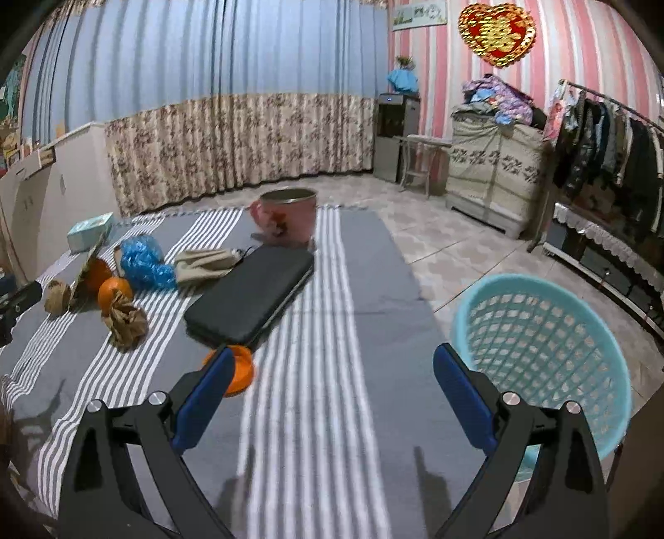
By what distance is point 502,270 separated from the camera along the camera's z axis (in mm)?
1214

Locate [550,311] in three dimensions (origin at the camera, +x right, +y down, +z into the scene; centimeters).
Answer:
(29.2, 5.3, 25.0)

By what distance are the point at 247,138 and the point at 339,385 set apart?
2455mm

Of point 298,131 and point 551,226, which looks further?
point 298,131

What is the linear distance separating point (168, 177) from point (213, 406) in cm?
241.4

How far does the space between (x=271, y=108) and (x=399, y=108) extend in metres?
1.30

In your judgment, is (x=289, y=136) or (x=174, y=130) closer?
(x=174, y=130)

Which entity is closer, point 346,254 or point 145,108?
point 346,254

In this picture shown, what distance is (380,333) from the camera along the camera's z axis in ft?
0.72

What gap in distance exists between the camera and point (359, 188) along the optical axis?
2.36 meters

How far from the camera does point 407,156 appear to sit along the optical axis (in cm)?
236.2

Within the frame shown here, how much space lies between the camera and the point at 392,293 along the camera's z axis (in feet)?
0.88

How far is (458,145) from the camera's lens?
1.70m

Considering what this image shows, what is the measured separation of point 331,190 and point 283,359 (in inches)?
87.49

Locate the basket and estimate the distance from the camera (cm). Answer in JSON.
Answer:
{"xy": [540, 353], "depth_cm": 26.8}

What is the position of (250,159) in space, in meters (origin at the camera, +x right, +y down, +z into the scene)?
(-0.795, -1.081, 2.196)

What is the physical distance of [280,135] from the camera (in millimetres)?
2229

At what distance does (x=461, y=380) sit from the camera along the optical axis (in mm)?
78
